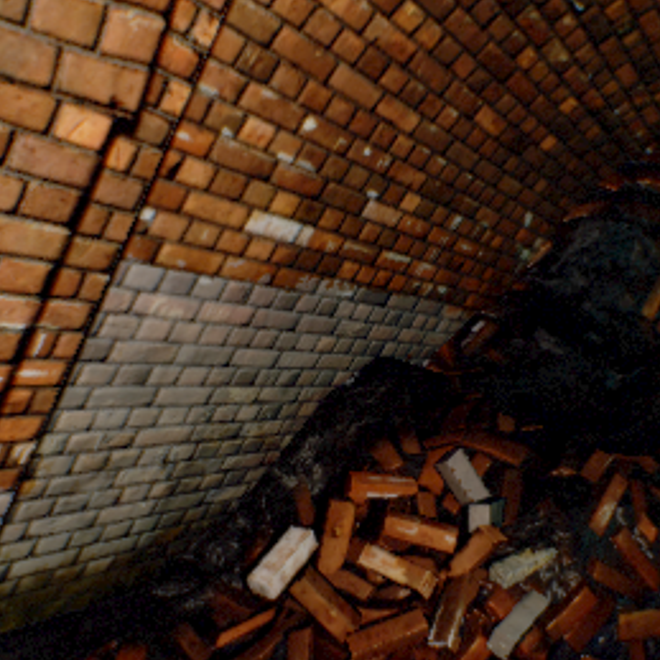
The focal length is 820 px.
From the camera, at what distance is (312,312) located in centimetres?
351

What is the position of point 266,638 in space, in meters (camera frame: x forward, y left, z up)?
(3.41, 0.26, -1.32)

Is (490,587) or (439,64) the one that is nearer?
(439,64)

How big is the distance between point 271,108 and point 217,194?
0.32 meters

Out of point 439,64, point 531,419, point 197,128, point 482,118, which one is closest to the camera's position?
point 197,128

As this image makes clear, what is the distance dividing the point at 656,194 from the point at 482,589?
9.26ft

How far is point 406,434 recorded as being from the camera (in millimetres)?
3737

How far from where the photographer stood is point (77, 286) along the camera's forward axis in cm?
224

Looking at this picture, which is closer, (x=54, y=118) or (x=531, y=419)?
(x=54, y=118)

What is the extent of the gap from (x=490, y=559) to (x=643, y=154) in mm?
2773

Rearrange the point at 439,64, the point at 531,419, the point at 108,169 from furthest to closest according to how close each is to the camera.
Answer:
1. the point at 531,419
2. the point at 439,64
3. the point at 108,169

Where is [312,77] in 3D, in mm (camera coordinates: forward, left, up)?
(2658, 43, 785)

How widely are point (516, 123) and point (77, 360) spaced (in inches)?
87.3

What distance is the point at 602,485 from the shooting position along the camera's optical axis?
3558mm

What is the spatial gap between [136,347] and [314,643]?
1.42 metres

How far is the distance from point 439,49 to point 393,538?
1981mm

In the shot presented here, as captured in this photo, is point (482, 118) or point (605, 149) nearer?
point (482, 118)

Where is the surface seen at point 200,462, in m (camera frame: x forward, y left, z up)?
(3.50, 0.54, -0.58)

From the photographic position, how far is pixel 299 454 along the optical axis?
3988 mm

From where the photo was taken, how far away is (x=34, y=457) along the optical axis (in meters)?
2.73

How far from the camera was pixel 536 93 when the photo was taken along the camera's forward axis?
11.8 ft

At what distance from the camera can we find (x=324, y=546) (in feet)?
11.2

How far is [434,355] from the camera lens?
4757mm
